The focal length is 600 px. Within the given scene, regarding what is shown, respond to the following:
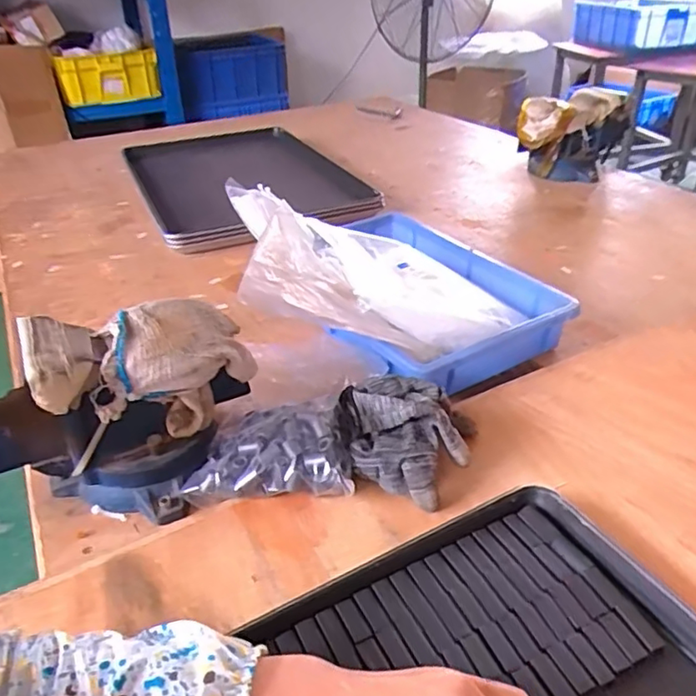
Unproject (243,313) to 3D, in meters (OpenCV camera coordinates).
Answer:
(-0.142, -0.047, 0.816)

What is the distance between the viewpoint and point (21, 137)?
6.761 ft

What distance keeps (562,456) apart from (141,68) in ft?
6.611

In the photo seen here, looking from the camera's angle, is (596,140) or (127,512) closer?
(127,512)

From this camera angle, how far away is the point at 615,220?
105.7cm

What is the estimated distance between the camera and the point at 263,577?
17.97 inches

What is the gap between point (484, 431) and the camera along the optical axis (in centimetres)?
58.2

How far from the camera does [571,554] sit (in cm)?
45.2

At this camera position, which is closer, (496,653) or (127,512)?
(496,653)

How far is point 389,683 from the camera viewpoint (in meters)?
0.315

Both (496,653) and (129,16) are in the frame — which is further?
(129,16)

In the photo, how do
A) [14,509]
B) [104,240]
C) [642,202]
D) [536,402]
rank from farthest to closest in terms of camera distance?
[14,509] > [642,202] > [104,240] > [536,402]

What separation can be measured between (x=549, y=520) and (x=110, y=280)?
0.706 m

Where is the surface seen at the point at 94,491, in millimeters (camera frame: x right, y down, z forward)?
(-222, 126, 527)

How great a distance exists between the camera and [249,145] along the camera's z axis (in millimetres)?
1384

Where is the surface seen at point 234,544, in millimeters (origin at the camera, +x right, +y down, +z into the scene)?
(-90, 157, 479)

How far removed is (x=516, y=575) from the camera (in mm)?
434

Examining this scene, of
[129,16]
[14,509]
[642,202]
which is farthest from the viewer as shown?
[129,16]

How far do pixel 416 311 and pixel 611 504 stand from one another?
0.259 m

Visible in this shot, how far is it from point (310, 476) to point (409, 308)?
0.221 m

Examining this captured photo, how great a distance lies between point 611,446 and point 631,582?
0.174 m

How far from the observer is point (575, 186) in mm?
1189

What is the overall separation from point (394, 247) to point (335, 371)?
20.7 centimetres
